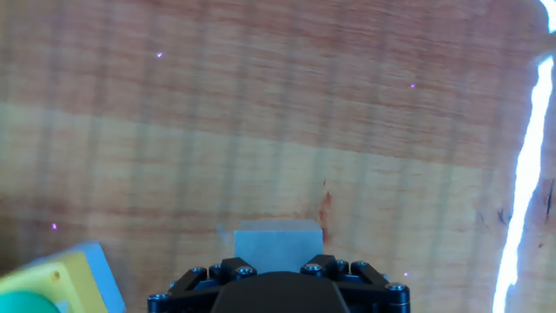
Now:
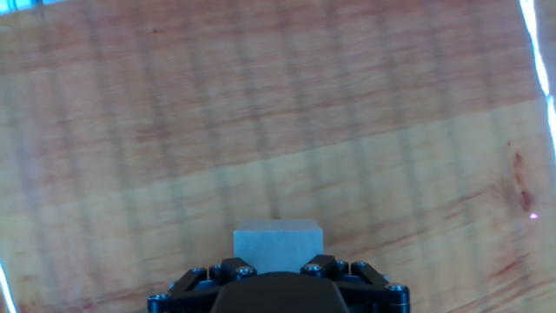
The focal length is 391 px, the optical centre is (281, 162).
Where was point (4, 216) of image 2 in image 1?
out of view
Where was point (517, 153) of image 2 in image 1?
[328, 193]
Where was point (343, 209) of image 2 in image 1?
[155, 188]
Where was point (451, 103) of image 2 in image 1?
[286, 128]
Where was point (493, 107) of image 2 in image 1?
[321, 145]
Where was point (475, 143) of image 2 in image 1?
[295, 172]
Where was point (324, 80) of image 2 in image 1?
[179, 64]
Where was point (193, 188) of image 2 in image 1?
[18, 117]
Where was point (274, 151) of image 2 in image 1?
[108, 111]
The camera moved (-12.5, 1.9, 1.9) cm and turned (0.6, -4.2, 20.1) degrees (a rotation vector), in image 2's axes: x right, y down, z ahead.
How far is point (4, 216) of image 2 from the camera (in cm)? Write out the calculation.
In image 1: out of view, so can't triangulate
Depth by eye ≈ 33.5 cm
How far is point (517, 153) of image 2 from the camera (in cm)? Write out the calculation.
In image 1: (328, 193)
Lens distortion: small
With the camera's turn undone = (328, 193) rotated by (-0.6, 4.2, -20.1) degrees = (366, 174)
Disparity in x = 366 - 517 = -151 px
Pixels from centre = 366 - 281 = 85 px
Depth = (focal length * move right - pixels from centre * move ahead) / disparity = (391 * (-12.5) - 85 * 1.9) / (-151) = (-4887.5 - 161.5) / (-151) = -5049 / (-151) = 33.4 cm
